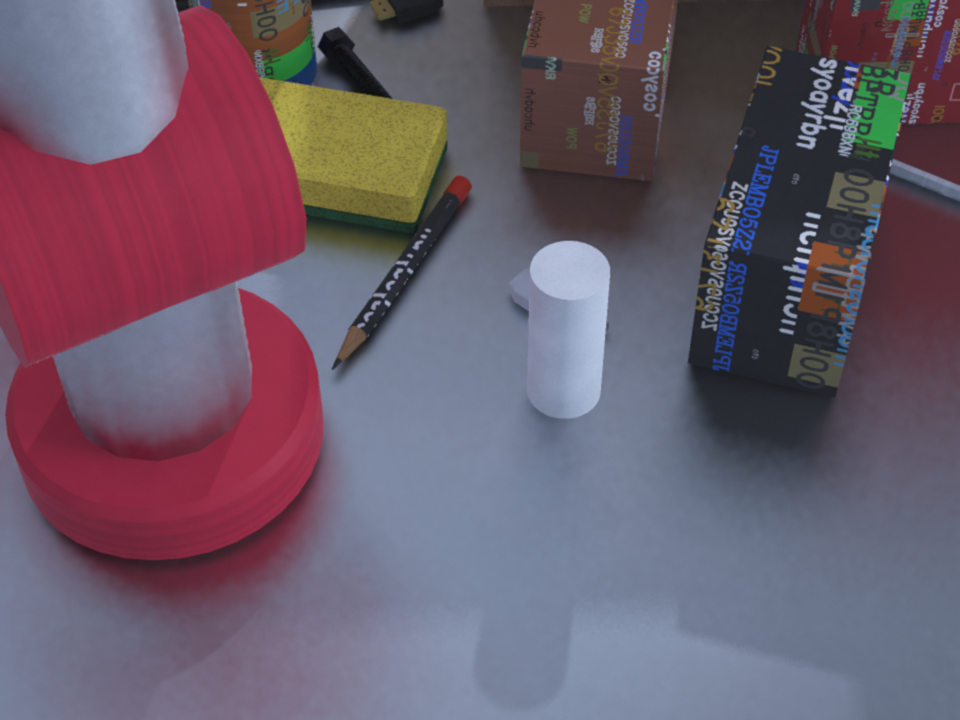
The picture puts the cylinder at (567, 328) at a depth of 688mm.
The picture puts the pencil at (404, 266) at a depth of 780mm.
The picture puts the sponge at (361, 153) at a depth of 803mm.
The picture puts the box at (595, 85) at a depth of 787mm.
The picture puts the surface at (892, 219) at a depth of 811mm.
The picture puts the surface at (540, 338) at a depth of 701mm.
